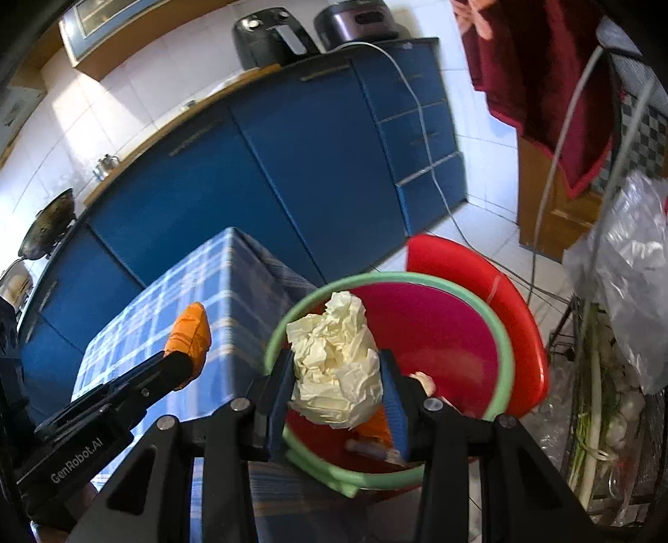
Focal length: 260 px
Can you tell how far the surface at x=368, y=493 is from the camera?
11 inches
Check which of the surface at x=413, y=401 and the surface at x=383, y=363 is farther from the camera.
the surface at x=383, y=363
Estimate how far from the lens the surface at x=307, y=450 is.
7 inches
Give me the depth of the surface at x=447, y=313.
12 inches
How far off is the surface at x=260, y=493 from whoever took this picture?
5 inches
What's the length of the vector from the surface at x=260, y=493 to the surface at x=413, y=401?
6 inches
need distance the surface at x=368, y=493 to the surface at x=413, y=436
14 inches
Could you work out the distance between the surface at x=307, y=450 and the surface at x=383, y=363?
5 inches
